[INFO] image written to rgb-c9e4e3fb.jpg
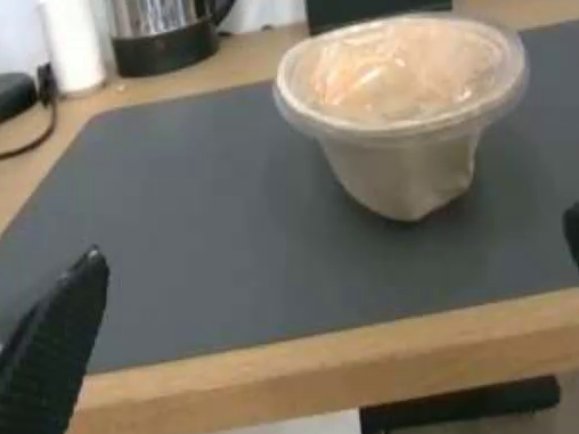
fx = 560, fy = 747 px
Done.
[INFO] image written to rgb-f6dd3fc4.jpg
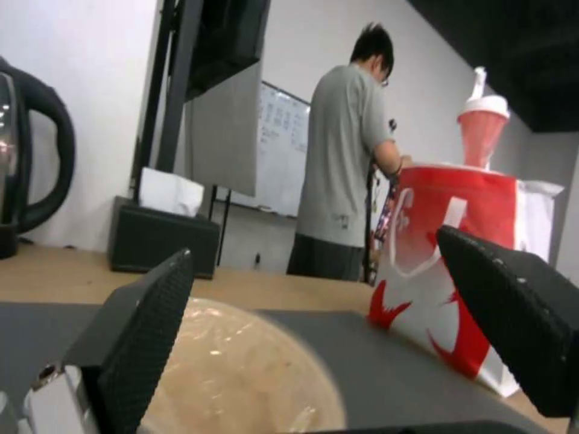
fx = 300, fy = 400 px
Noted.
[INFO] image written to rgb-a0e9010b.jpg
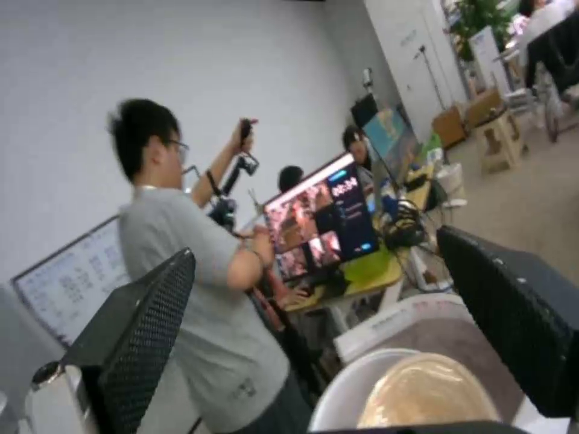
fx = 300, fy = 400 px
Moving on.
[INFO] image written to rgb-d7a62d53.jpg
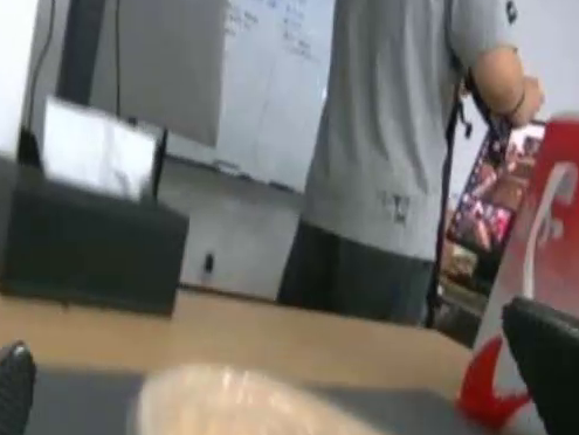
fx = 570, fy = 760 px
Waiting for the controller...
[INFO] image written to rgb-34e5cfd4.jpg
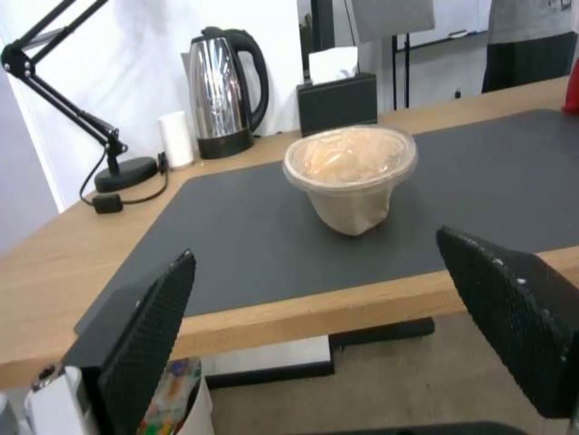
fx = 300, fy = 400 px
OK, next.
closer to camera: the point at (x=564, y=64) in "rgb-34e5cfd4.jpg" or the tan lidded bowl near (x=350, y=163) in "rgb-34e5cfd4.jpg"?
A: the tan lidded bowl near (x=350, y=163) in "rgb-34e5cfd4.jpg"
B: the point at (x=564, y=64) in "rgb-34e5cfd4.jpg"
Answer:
A
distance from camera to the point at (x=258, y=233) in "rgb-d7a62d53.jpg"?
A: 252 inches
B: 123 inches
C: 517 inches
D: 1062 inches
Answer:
B
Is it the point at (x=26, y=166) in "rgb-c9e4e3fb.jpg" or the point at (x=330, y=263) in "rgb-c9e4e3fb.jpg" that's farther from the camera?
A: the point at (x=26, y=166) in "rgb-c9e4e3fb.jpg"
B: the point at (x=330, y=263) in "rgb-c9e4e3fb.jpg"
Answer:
A
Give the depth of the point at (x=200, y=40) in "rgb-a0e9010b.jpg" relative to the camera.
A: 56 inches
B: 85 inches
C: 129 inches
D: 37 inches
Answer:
C
